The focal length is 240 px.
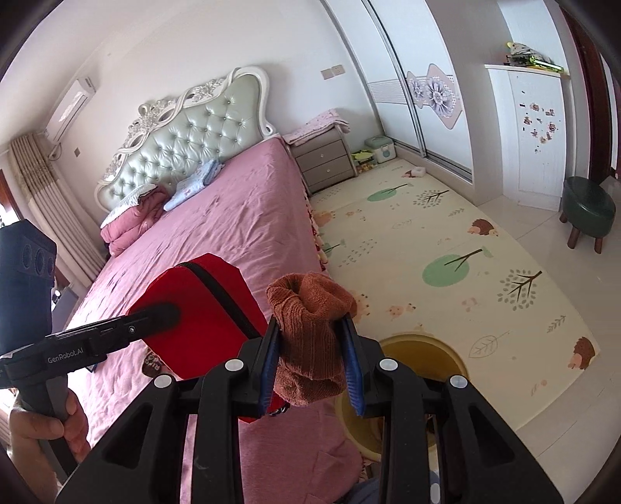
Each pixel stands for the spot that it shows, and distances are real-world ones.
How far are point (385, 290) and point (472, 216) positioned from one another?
2.054 ft

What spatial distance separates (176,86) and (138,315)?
2277 millimetres

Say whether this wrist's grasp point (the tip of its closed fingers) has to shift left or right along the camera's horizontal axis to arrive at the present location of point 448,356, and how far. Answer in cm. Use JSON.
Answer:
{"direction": "right", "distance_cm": 29.5}

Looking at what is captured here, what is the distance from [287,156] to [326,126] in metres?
0.427

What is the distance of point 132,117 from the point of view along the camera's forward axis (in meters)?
1.467

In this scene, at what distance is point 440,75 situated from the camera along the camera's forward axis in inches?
30.17

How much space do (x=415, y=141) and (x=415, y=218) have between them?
0.686 m

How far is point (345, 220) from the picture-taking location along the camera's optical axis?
55.32 inches

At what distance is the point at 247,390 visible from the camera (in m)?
0.069

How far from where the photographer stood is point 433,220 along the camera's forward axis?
109.0cm

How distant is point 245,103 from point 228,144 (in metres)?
0.375

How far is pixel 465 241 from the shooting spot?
35.70 inches

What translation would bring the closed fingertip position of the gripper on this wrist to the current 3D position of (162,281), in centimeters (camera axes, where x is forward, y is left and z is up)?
(2.9, 11.4, 2.1)

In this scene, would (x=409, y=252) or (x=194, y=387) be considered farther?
(x=409, y=252)

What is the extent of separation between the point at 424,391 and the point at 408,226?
1.194 meters

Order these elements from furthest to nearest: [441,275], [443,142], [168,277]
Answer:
[443,142] > [441,275] > [168,277]

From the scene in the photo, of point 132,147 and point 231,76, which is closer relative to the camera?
point 231,76

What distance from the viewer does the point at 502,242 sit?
798mm

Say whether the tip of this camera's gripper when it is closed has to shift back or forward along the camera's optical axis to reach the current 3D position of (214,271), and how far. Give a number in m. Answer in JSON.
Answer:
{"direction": "forward", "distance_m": 0.052}

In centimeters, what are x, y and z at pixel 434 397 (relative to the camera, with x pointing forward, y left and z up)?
(6.2, -4.2, -4.6)

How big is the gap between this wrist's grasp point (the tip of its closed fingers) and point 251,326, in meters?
0.065

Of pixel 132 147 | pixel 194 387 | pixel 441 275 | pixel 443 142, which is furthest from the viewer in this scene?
pixel 132 147

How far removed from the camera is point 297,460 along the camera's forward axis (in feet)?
0.675

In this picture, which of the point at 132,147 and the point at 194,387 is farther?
the point at 132,147

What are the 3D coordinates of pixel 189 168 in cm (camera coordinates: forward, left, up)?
(180.5, 105.3, 81.5)

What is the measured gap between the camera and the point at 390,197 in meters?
1.397

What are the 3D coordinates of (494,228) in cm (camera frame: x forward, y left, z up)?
(87.0, -87.6, 15.2)
